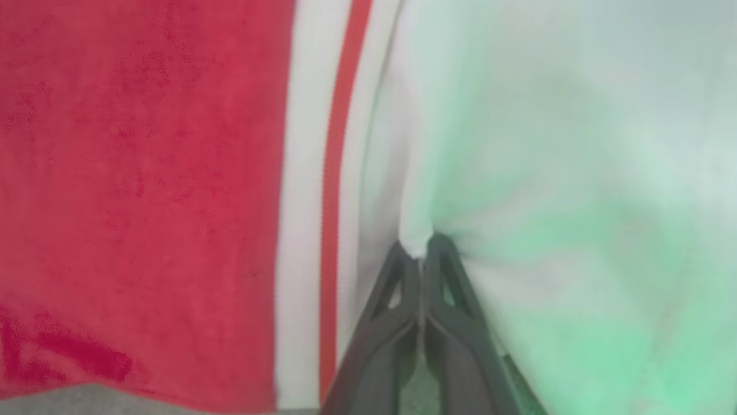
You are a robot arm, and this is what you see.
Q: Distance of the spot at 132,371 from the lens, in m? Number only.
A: 0.108
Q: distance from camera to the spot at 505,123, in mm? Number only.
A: 80
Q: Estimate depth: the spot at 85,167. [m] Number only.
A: 0.107
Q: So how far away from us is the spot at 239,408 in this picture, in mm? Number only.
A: 105
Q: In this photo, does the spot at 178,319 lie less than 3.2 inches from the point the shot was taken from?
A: no
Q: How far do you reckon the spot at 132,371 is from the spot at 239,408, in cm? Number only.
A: 2.7
